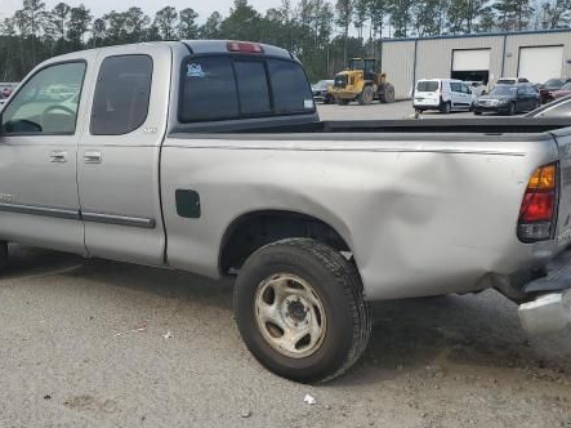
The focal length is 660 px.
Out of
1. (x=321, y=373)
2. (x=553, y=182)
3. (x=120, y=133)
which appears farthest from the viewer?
(x=120, y=133)

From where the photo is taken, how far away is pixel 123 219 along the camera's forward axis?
436cm

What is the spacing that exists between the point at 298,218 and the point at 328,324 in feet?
2.14

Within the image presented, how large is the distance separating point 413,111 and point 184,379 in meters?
36.2

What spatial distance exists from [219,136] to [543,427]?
2.31 m

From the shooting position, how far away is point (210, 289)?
5442mm

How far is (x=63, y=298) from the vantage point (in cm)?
518

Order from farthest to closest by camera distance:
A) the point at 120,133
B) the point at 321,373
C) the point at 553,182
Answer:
the point at 120,133 → the point at 321,373 → the point at 553,182

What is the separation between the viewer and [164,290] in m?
5.39

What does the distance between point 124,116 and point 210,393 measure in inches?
75.8

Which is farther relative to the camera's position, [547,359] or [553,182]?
[547,359]

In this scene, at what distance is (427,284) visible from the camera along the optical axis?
3305 mm

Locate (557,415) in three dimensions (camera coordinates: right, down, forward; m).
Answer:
(1.37, 1.02, 3.39)

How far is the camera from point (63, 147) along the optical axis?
4601 mm

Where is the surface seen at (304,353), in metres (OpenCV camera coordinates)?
(0.11, 0.77, 3.65)

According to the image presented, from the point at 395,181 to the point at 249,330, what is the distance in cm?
126

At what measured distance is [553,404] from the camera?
11.5 ft

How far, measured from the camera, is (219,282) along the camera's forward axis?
566 cm

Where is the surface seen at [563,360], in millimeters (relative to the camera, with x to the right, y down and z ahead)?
(1680, 885, 4066)

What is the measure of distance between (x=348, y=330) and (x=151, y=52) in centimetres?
229

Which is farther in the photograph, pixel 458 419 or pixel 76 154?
pixel 76 154

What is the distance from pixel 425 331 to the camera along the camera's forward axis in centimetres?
453
